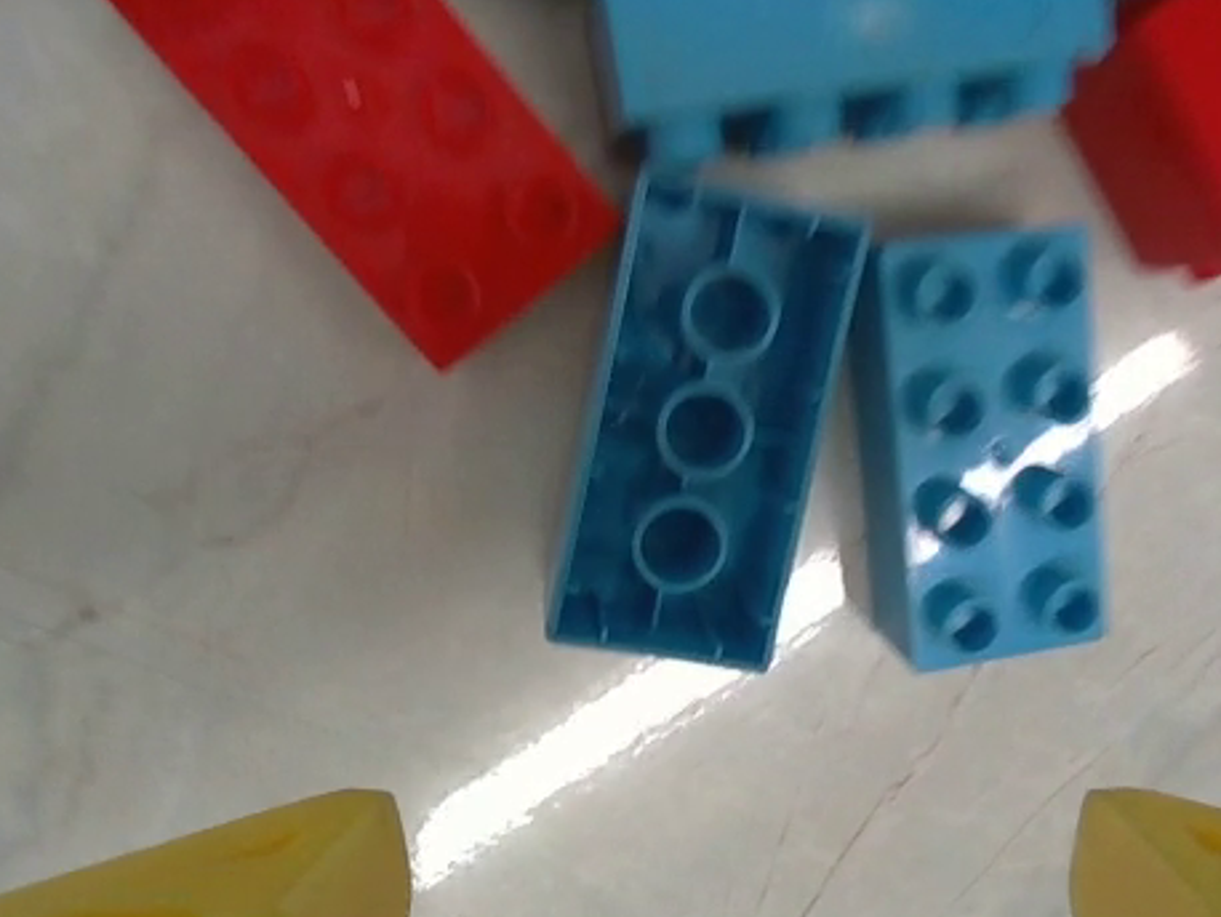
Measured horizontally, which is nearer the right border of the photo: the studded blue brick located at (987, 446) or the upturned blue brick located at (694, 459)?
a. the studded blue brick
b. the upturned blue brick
a.
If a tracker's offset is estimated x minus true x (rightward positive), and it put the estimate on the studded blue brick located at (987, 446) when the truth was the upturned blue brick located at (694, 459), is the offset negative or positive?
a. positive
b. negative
a.
